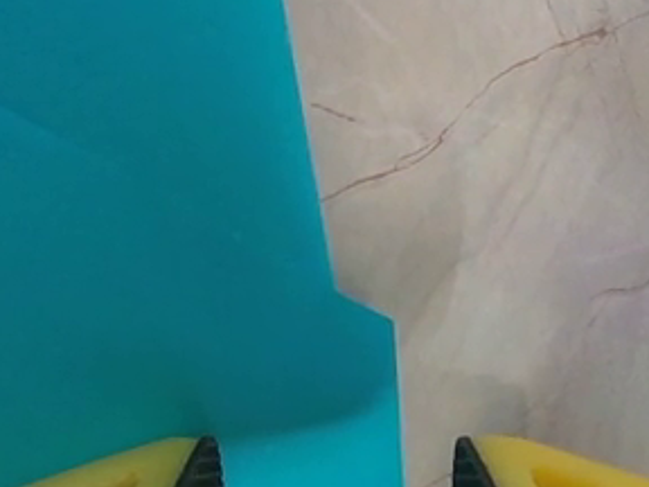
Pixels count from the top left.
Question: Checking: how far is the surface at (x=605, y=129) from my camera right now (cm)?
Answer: 13.4 centimetres

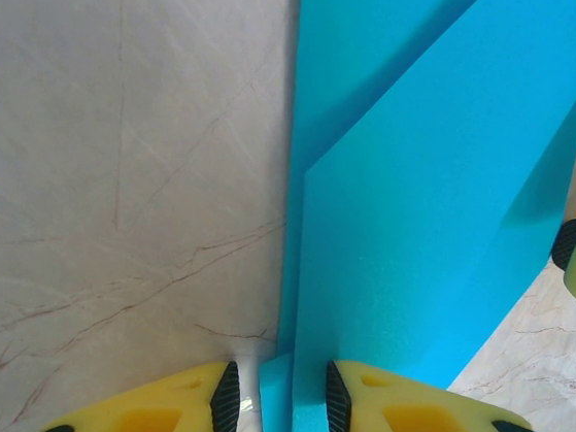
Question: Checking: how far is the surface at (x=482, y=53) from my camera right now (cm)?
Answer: 9.3 centimetres

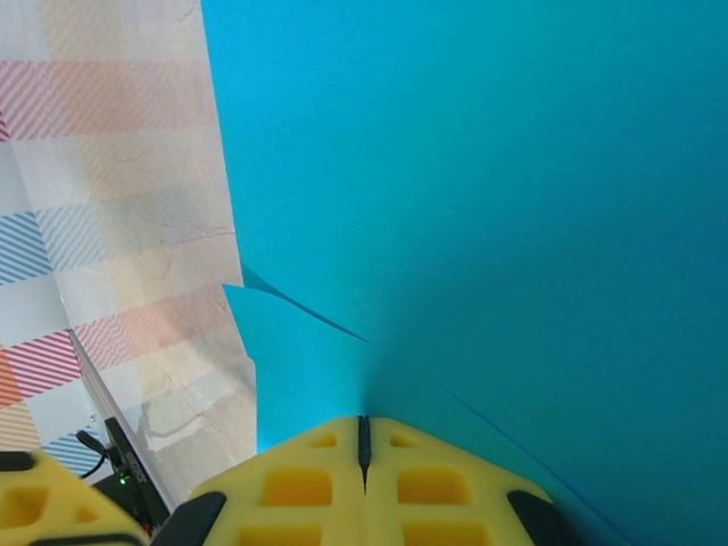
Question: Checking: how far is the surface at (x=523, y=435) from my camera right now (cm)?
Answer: 6.5 centimetres

